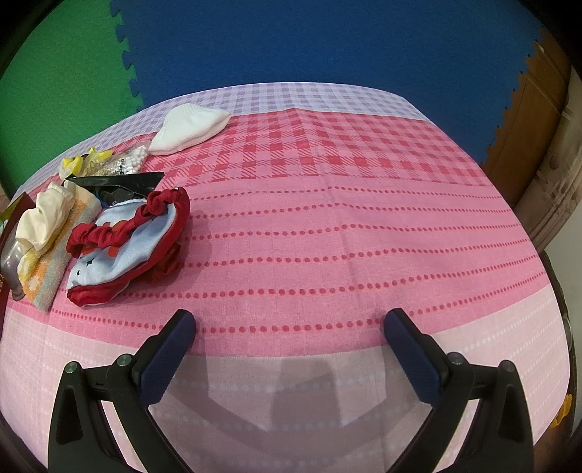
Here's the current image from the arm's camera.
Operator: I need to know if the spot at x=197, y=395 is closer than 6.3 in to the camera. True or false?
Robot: True
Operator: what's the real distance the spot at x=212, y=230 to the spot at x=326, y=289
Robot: Around 3.3 in
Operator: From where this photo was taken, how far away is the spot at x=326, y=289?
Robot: Around 4.7 in
